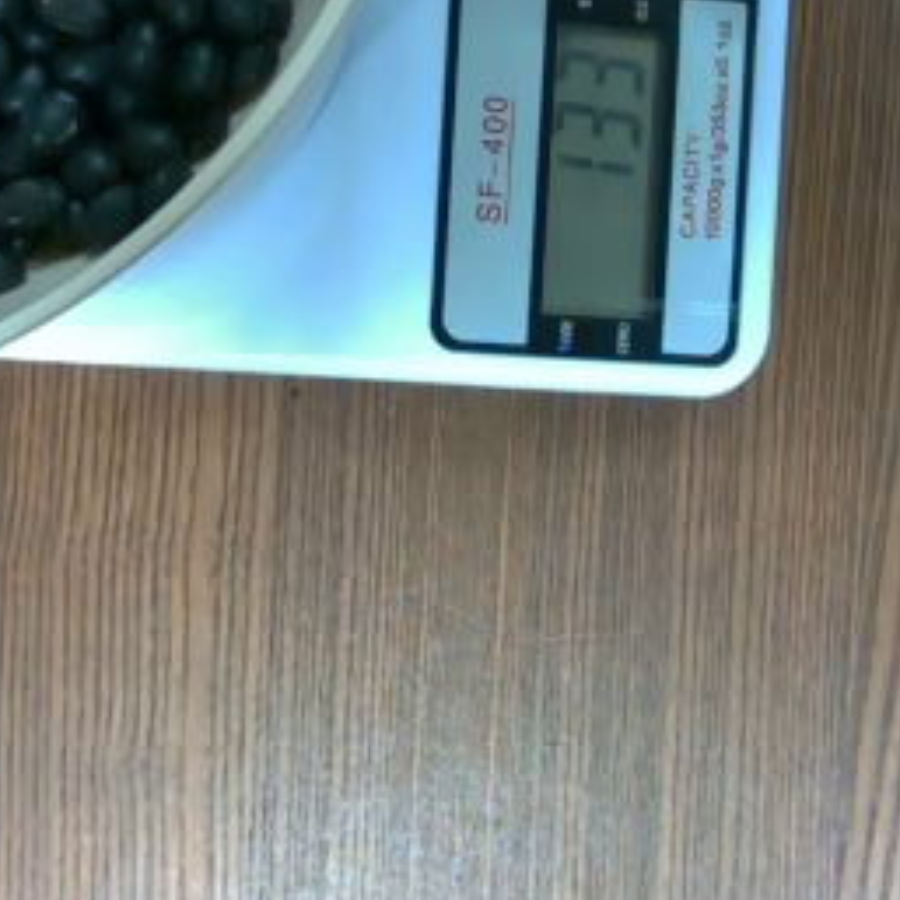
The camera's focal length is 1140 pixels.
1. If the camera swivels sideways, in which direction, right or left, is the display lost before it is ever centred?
left
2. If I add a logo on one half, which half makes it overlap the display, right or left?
right
